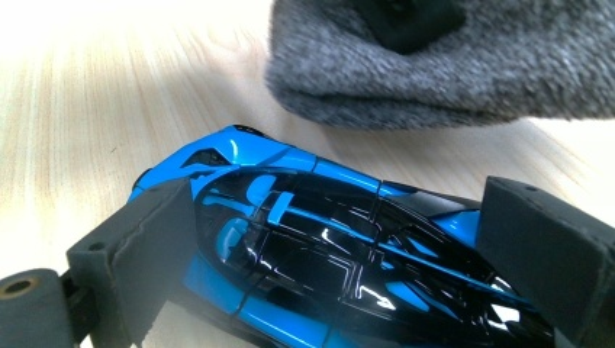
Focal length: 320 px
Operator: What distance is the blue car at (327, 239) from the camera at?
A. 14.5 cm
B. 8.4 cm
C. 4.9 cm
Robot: B
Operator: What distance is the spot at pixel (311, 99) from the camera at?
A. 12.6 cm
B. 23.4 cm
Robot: A
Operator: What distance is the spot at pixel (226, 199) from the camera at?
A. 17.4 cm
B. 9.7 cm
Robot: B
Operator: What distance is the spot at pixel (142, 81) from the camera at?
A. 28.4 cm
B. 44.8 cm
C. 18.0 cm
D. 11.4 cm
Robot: C
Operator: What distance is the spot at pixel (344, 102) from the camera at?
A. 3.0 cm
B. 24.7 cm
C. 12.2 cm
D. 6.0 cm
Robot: C
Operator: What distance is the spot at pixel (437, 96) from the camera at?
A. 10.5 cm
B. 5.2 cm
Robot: A
